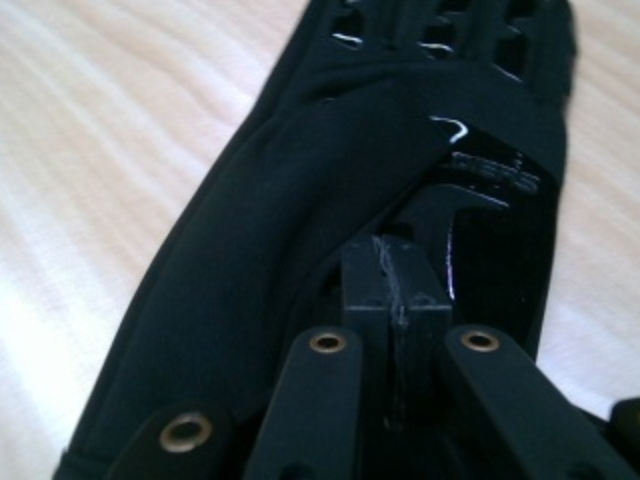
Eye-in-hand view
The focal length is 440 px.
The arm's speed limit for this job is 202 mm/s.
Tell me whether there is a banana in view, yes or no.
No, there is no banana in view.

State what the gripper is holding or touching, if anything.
The jaws look closed over the black glove, but it isn't clear whether they are touching or gripping it.

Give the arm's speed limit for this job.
The arm's speed limit is 202 mm/s.

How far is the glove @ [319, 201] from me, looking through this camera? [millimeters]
I'd say 110 millimetres.

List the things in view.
Black glove, gripper jaws, light wooden surface

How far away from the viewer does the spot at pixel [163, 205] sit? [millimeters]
Estimated at 134 millimetres.

